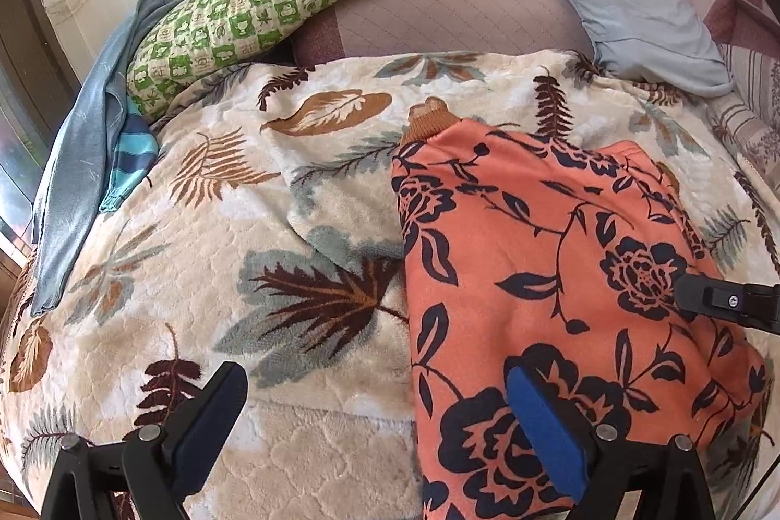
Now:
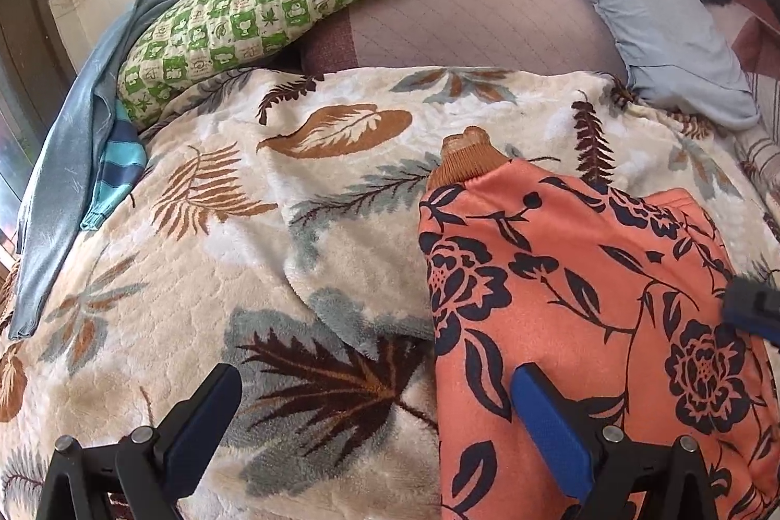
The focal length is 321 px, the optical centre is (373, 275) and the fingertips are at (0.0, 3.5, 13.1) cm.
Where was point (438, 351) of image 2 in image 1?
[404, 254]
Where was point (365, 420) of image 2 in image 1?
[353, 323]
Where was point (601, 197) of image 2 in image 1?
[543, 146]
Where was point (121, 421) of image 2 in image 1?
[149, 353]
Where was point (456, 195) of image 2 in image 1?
[419, 148]
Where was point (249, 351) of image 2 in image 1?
[260, 281]
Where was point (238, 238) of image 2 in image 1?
[248, 199]
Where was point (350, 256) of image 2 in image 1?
[340, 204]
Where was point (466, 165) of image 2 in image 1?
[427, 126]
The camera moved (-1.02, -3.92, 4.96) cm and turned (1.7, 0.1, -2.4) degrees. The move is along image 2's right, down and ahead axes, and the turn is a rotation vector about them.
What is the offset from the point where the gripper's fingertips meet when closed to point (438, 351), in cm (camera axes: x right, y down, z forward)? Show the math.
In image 1: (404, 254)
Lens distortion: small
Without the rotation = (404, 254) rotated by (-1.7, -0.1, 2.4) degrees = (404, 265)
Shift in y = 265 − 351 = -86 px
Pixels from centre = 265 − 275 = -10 px
Depth = (focal length × move down − pixels from centre × move ahead) ÷ shift = (321 × (-3.92) − (-10) × 4.96) ÷ (-86) = (-1258.32 − (-49.6)) ÷ (-86) = -1208.72 ÷ (-86) = 14.1 cm
Right of the camera ≈ 2.9 cm
Down from the camera ≈ 3.5 cm
From the fingertips = (right, down, depth) − fingertips = (2.9, 3.5, 14.1) − (0.0, 3.5, 13.1) = (2.9, 0.0, 1.0) cm
Would closing now pinch that exact spot? maybe
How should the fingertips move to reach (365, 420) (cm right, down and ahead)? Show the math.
In image 1: (353, 323)
Lens distortion: too large to triangulate
Estimated depth ≈ 15.4 cm
Right of the camera ≈ -0.4 cm
Down from the camera ≈ 7.5 cm
From the fingertips = (right, down, depth) − fingertips = (-0.4, 7.5, 15.4) − (0.0, 3.5, 13.1) = (-0.4, 4.0, 2.3) cm
Would closing now pinch that exact spot? no
